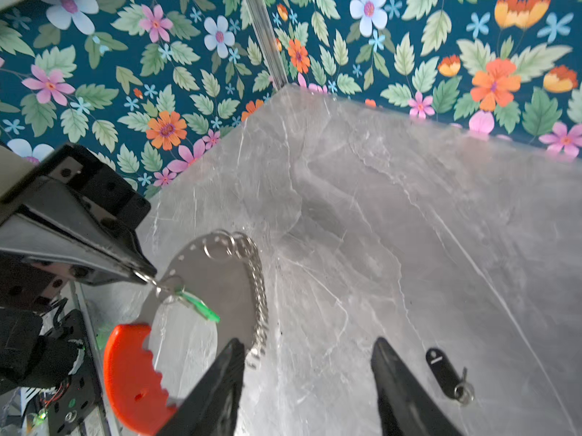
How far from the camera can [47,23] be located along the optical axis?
0.474m

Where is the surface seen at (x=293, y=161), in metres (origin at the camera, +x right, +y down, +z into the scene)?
(0.010, -0.123, 0.559)

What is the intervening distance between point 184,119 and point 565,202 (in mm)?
822

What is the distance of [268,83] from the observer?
2.683 ft

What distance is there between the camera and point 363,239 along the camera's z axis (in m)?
0.397

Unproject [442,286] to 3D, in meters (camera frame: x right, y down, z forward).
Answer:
(0.205, 0.087, 0.322)

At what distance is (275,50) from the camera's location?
74.2 cm

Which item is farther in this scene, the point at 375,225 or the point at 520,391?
the point at 375,225

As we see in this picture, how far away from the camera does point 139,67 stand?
58.6 centimetres

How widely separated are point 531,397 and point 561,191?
10.82 inches

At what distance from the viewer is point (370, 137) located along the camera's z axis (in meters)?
0.522

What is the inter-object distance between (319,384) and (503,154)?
0.453 m

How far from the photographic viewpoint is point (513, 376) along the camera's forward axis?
25.3 cm

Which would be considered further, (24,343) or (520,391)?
(24,343)

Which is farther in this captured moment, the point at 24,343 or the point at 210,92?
the point at 210,92

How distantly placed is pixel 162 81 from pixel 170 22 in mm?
126

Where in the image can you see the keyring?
(196, 303)

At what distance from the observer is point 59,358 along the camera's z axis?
1.333ft
